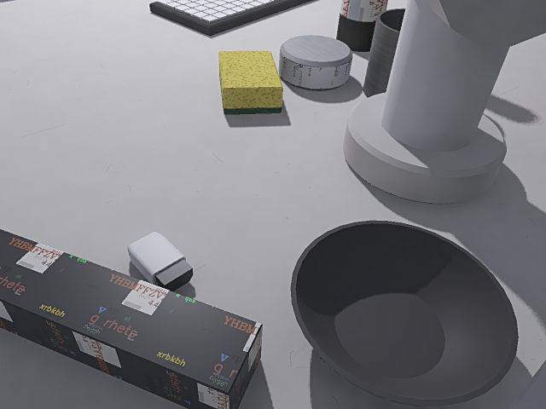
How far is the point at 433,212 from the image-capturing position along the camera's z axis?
366 mm

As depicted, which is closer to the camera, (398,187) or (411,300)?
(411,300)

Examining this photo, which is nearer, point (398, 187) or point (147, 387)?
point (147, 387)

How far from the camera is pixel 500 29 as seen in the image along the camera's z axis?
0.945 ft

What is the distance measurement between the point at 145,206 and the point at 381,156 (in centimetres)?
19.3

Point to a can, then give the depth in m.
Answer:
(315, 62), 0.493 m

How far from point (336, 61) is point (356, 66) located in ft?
0.280

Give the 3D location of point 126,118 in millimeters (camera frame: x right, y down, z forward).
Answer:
(-147, -87, 452)

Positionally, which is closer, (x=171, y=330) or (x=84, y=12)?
(x=171, y=330)

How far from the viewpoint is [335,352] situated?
0.838ft

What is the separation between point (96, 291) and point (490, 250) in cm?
27.5

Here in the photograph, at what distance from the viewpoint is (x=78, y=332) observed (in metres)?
0.229

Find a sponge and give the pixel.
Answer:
(249, 83)

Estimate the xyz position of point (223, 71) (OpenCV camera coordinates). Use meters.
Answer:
(-0.053, -0.141, 0.475)

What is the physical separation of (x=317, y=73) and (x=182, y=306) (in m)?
0.338

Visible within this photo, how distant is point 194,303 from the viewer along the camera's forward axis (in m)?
0.245

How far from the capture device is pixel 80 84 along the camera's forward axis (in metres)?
0.499

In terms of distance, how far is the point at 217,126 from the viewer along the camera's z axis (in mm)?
448

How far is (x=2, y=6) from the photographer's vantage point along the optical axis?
670mm
